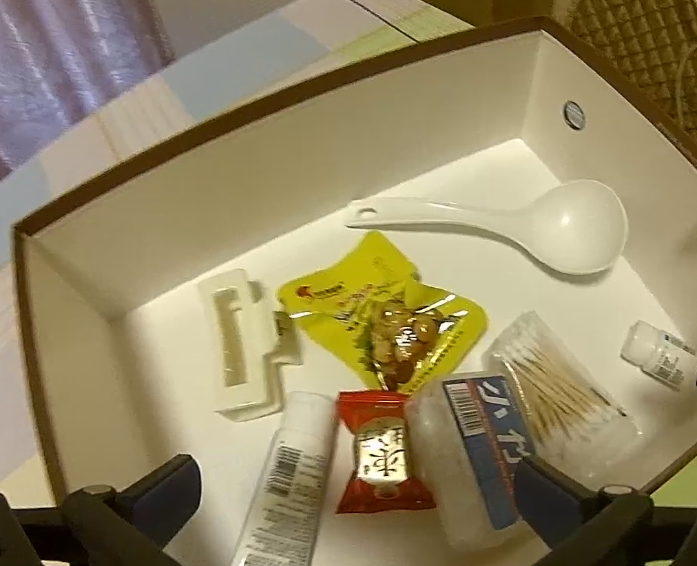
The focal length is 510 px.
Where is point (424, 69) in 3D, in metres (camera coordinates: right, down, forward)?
(0.044, -0.126, 0.282)

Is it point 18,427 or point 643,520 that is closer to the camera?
point 643,520

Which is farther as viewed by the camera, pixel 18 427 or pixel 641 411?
pixel 18 427

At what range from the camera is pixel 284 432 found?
254mm

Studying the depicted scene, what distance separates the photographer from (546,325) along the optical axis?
0.937ft

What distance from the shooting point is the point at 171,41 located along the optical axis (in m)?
1.23

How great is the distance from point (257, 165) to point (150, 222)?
6.9 cm

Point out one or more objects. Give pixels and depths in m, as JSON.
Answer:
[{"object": "large brown-edged box", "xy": [65, 339], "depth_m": 0.240}, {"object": "cream plastic clip tray", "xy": [244, 346], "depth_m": 0.283}, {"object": "red foil sachet", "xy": [383, 456], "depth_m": 0.244}, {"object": "barcode", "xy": [287, 462], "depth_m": 0.244}, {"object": "yellow snack pouch", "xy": [388, 317], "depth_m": 0.293}, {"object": "white plastic ladle", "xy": [512, 228], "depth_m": 0.322}]

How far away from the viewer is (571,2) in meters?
0.74

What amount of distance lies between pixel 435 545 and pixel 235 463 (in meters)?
0.12

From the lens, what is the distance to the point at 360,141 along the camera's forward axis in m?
0.31

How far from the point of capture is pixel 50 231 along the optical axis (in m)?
0.24

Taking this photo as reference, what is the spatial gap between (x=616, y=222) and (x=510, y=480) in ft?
0.59

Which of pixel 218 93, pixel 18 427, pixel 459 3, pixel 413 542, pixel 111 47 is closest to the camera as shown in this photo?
pixel 413 542

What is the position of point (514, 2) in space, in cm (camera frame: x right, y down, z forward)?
(28.4, -50.2, 77.6)

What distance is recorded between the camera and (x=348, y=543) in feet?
0.80

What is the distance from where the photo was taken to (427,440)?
23.0 cm

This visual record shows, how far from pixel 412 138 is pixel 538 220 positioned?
0.10 m
